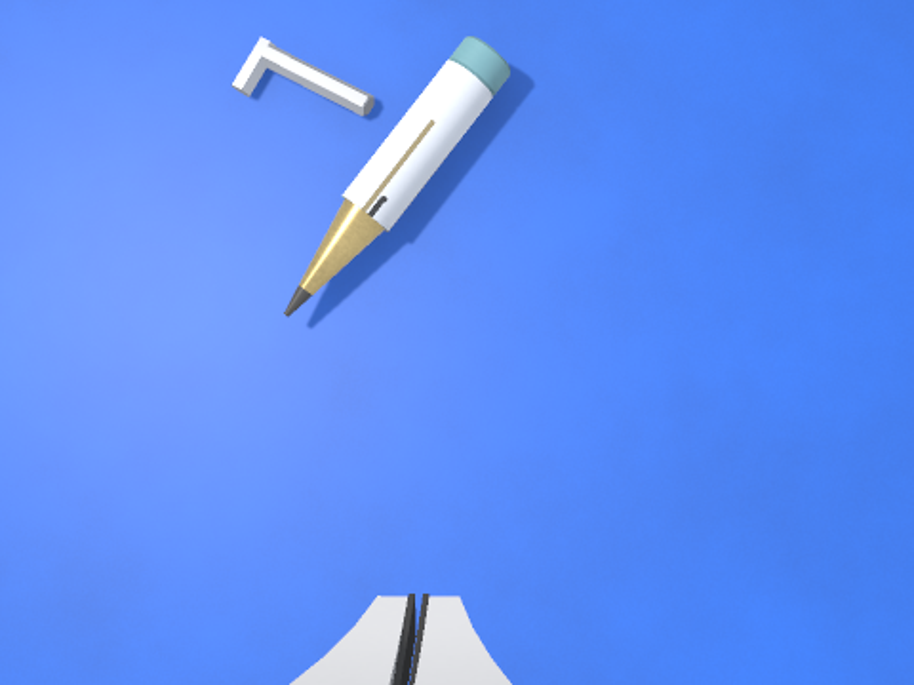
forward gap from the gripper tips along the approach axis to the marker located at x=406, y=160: 8in
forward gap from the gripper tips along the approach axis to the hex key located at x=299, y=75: 10in
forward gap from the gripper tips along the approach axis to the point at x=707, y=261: 8in
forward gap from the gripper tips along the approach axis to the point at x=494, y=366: 8in
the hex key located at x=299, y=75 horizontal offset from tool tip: left by 2in
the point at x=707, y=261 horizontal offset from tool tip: right by 3in
